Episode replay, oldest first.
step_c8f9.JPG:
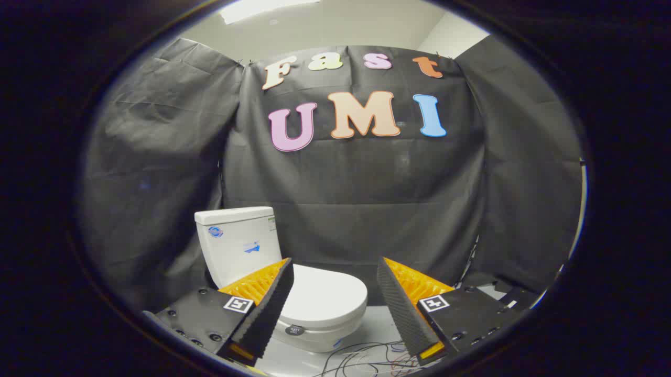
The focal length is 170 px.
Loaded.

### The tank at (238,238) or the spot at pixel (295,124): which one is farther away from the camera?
spot at pixel (295,124)

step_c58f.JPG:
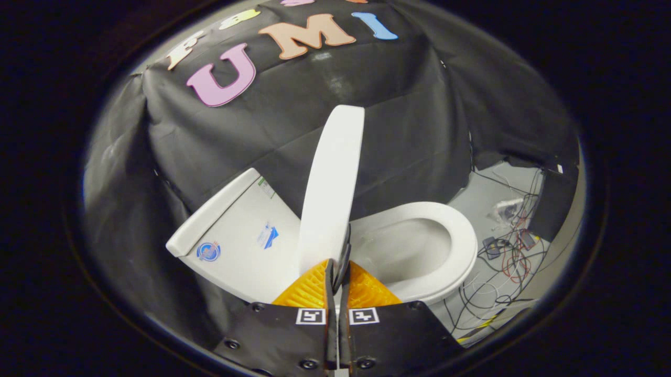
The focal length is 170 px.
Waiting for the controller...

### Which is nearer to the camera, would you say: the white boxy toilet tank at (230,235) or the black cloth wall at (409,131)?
white boxy toilet tank

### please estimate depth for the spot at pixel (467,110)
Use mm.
732

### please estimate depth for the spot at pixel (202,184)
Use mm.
535

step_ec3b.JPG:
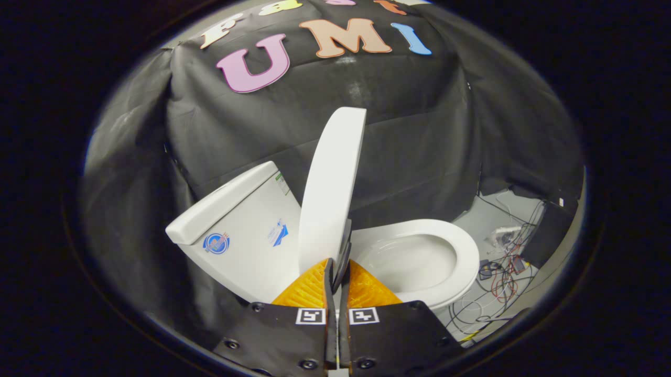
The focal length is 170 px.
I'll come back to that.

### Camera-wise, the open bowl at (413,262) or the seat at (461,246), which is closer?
seat

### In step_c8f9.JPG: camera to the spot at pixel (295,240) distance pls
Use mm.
877

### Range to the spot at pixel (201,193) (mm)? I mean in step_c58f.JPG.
538

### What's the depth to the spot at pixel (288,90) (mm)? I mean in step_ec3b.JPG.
496

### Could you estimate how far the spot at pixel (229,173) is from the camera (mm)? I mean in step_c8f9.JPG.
856

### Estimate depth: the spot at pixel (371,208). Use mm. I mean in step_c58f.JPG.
786

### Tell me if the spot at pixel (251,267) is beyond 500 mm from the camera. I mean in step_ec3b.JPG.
no

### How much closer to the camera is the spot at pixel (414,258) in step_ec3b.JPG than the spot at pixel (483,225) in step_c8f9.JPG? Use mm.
368

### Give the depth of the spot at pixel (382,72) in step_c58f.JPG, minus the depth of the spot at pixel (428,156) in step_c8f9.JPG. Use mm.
-253

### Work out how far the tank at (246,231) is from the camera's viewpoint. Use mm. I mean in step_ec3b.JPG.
304

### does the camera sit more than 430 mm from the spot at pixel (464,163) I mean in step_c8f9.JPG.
yes

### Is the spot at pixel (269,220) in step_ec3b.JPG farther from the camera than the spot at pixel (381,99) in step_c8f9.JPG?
no

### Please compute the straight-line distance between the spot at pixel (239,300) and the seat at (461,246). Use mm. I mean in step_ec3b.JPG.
652

